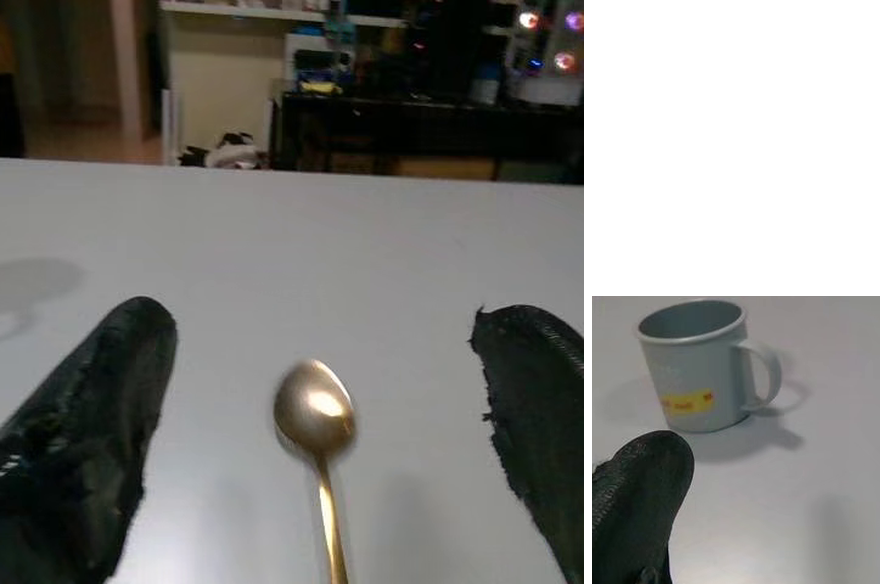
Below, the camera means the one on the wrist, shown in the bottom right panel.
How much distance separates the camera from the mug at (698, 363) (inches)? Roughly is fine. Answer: 11 inches
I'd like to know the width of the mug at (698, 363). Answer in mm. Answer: 79 millimetres
